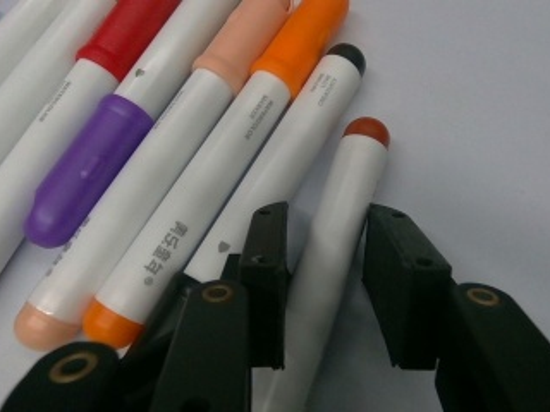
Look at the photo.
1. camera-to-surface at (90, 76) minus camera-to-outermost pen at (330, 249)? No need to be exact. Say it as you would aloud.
thirty-two millimetres
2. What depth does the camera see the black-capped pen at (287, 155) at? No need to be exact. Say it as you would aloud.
one hundred fourteen millimetres
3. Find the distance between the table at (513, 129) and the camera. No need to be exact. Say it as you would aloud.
one hundred twenty-seven millimetres
